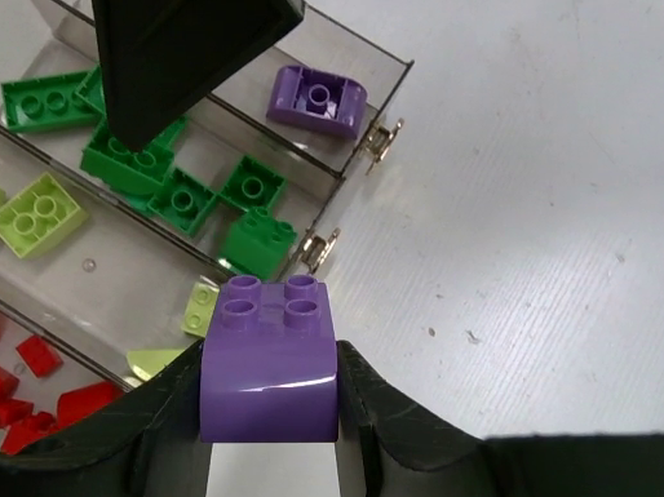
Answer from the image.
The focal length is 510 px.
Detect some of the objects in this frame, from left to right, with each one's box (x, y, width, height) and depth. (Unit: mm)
green toy block: [1, 72, 100, 61]; 322 mm
red toy block: [17, 336, 46, 42]; 312 mm
green toy block: [150, 168, 67, 68]; 319 mm
green toy block: [181, 283, 37, 55]; 309 mm
green toy block: [218, 208, 79, 72]; 293 mm
green toy block: [220, 156, 65, 56]; 323 mm

